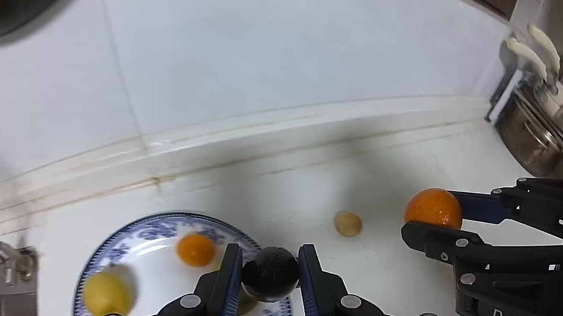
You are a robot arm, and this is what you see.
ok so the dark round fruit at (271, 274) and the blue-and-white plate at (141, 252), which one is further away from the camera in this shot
blue-and-white plate
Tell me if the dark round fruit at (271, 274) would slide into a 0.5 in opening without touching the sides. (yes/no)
No.
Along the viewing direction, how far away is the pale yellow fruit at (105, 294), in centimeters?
18.8
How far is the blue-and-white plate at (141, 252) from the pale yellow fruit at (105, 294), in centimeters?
6.9
